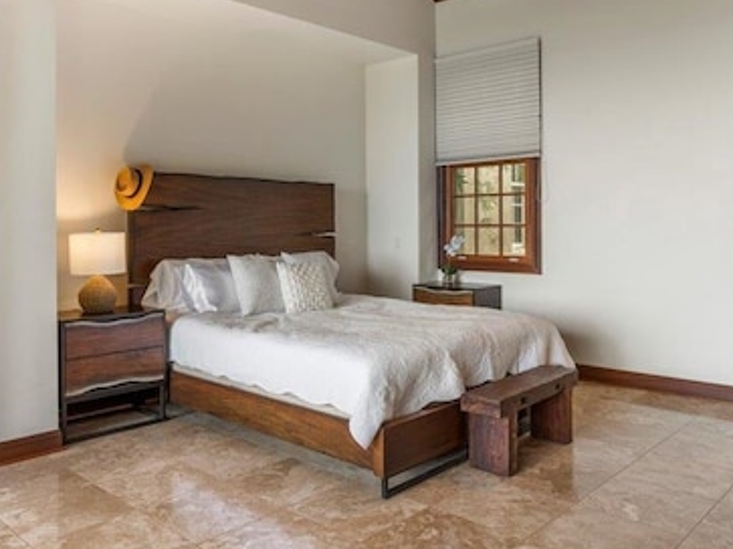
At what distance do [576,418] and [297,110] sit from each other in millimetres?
3518

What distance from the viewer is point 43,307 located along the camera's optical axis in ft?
11.5

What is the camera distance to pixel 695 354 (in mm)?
4820

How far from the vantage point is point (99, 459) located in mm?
3495

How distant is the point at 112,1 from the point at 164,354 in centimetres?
239

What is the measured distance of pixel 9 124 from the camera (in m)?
3.30

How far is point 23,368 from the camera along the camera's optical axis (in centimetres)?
345

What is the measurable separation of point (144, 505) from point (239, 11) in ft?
10.5

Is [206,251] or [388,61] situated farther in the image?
[388,61]

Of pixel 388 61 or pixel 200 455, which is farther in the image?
pixel 388 61

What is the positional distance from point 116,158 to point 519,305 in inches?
139

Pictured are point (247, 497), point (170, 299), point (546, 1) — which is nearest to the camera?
point (247, 497)

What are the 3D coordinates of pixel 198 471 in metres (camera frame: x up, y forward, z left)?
(-0.99, 3.35, 0.85)

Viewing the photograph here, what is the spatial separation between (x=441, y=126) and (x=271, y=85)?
1.63 metres

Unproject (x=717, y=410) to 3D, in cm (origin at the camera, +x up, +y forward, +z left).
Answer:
(-89, 450, -232)

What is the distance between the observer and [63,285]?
14.6 feet

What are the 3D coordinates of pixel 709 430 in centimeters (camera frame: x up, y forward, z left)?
(-92, 406, -204)

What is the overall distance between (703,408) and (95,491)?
3.81 m

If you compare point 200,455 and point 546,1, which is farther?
point 546,1

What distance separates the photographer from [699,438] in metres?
3.92

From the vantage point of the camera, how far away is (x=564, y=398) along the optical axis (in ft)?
12.5

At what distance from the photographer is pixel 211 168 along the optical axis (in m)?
5.24

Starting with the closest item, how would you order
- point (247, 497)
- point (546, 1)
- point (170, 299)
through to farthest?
point (247, 497)
point (170, 299)
point (546, 1)
